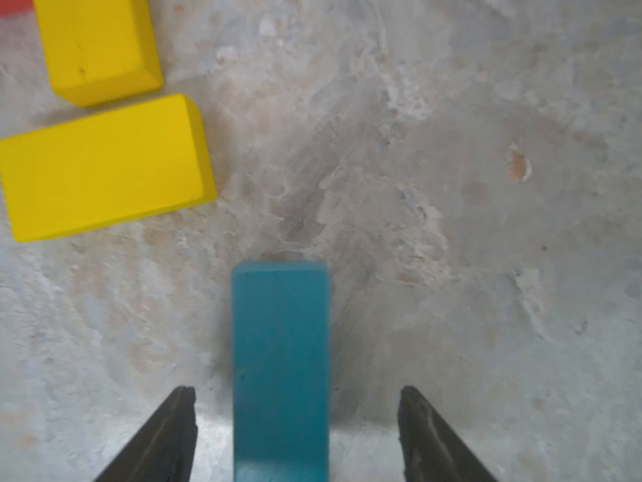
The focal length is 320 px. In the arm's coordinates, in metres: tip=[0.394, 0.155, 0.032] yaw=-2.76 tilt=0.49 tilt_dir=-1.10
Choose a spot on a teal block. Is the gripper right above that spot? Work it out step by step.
Teal block: pixel (280, 360)
Going straight down, the gripper lands at: (294, 400)
Gap right in the image ≈ -0.004 m
Gap up in the image ≈ 0.011 m
Image right, in the arm's axes = (cos(yaw), sin(yaw)) = (cos(-2.76), sin(-2.76)) = (-0.928, -0.372)
Image up, in the arm's axes = (-sin(yaw), cos(yaw)) = (0.372, -0.928)
Move = gap right × image right + gap up × image up = -0.004 × (-0.928, -0.372) + 0.011 × (0.372, -0.928) = (0.008, -0.009) m
Goal = tip + move = (0.394, 0.155) + (0.008, -0.009) = (0.402, 0.146) m
Distance to move = √(0.008² + (-0.009)²) = 0.012 m
Lined up (within 0.02 m)? 0.012 < 0.02, so yes
